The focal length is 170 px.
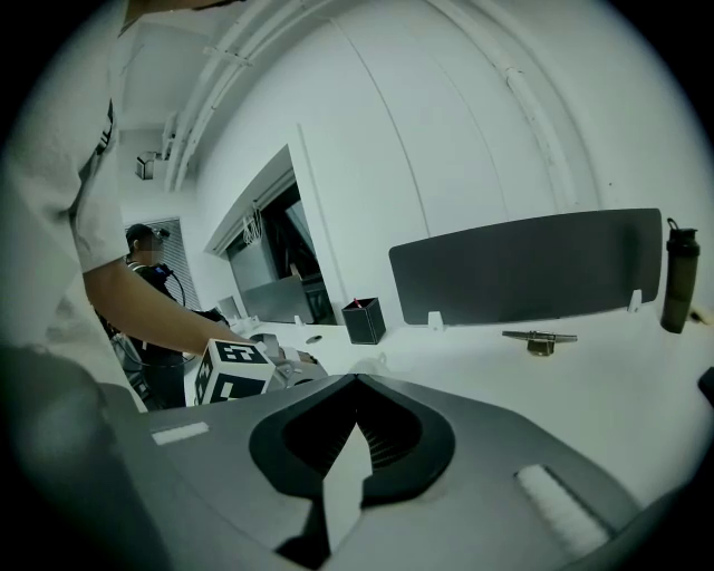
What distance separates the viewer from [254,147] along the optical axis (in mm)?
1003

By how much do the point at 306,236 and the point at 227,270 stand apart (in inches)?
68.50

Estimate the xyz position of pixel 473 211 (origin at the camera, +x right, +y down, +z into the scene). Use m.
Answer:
(0.449, -0.279, 0.541)

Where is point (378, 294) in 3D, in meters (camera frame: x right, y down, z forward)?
(0.112, 0.056, 0.840)

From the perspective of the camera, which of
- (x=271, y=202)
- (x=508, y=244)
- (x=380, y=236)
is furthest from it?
(x=271, y=202)

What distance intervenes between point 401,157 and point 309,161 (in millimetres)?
532

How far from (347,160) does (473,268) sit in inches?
29.49

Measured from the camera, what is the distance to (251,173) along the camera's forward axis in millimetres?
1081

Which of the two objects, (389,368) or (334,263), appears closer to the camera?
(389,368)

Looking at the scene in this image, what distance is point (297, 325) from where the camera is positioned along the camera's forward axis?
867 mm

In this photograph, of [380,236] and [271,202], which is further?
[271,202]

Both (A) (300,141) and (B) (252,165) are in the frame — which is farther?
(B) (252,165)

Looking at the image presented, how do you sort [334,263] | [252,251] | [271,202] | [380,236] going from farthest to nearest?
[252,251] > [271,202] > [334,263] > [380,236]

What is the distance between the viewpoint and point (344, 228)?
0.834 m

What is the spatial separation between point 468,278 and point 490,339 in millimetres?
167

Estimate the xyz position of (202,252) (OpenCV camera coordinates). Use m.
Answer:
(-2.264, -0.462, 1.947)

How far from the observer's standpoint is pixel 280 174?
3.638ft

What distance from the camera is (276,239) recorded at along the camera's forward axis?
1.633m

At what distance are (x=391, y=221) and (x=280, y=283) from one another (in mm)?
651

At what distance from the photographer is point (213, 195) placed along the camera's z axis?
59.10 inches

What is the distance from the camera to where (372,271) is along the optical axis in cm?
82.5

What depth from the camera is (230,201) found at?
4.317 feet

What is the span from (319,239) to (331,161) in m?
0.429
